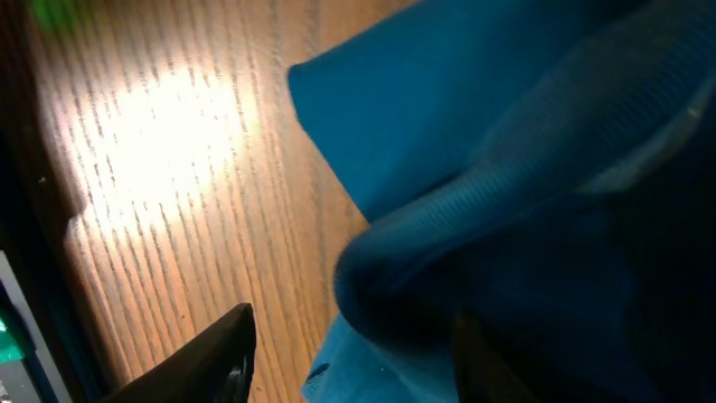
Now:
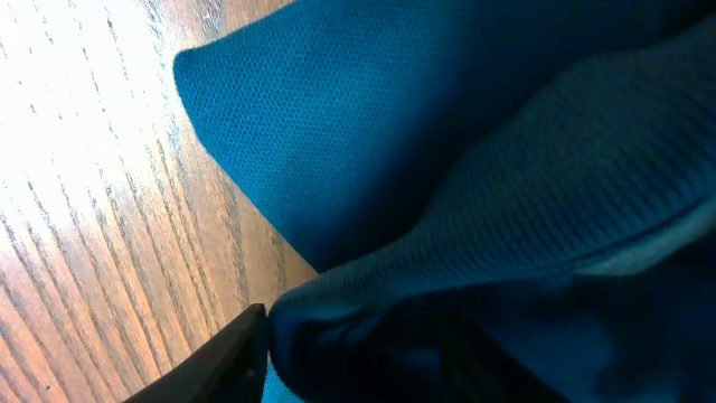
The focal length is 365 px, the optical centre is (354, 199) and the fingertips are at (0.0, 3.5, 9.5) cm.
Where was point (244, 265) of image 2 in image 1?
[323, 231]
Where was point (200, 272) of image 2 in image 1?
[291, 234]
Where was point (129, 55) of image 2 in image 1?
[259, 77]
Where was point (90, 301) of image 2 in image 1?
[216, 251]
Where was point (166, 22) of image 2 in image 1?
[282, 55]
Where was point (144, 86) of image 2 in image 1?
[266, 97]
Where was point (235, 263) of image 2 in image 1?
[317, 229]
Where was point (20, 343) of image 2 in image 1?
[171, 277]
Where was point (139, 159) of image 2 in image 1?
[258, 146]
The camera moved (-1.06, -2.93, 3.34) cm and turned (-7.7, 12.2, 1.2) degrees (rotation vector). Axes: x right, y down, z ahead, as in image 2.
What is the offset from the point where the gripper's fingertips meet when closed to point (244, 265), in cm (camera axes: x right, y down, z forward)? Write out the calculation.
Match in image 1: (323, 231)
Lens distortion: small
With the camera's turn undone = (323, 231) rotated by (7.7, -12.2, -1.2) degrees = (242, 183)
Disparity in y = 183 − 265 = -82 px
Pixels from centre = 183 − 199 = -16 px
Depth = (focal length × move down − pixels from centre × move ahead) ÷ disparity = (365 × (-2.93) − (-16) × 3.34) ÷ (-82) = (-1069.45 − (-53.44)) ÷ (-82) = -1016.01 ÷ (-82) = 12.4 cm
Right of the camera = (x − centre x) × depth ÷ focal length = (244 − 354) × 12.4 ÷ 365 = -3.7 cm
Down from the camera = (y − centre y) × depth ÷ focal length = (265 − 199) × 12.4 ÷ 365 = 2.2 cm
From the fingertips = (right, down, depth) − fingertips = (-3.7, 2.2, 12.4) − (0.0, 3.5, 9.5) = (-3.7, -1.3, 2.9) cm
Between the fingers? no
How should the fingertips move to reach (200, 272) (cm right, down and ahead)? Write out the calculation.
Match in image 1: (291, 234)
Lens distortion: small
With the camera's turn undone = (291, 234) rotated by (7.7, -12.2, -1.2) degrees = (207, 188)
Disparity in y = 188 − 272 = -84 px
Pixels from centre = 188 − 199 = -11 px
Depth = (focal length × move down − pixels from centre × move ahead) ÷ disparity = (365 × (-2.93) − (-11) × 3.34) ÷ (-84) = (-1069.45 − (-36.74)) ÷ (-84) = -1032.71 ÷ (-84) = 12.3 cm
Right of the camera = (x − centre x) × depth ÷ focal length = (200 − 354) × 12.3 ÷ 365 = -5.2 cm
Down from the camera = (y − centre y) × depth ÷ focal length = (272 − 199) × 12.3 ÷ 365 = 2.5 cm
From the fingertips = (right, down, depth) − fingertips = (-5.2, 2.5, 12.3) − (0.0, 3.5, 9.5) = (-5.2, -1.0, 2.8) cm
Between the fingers? no
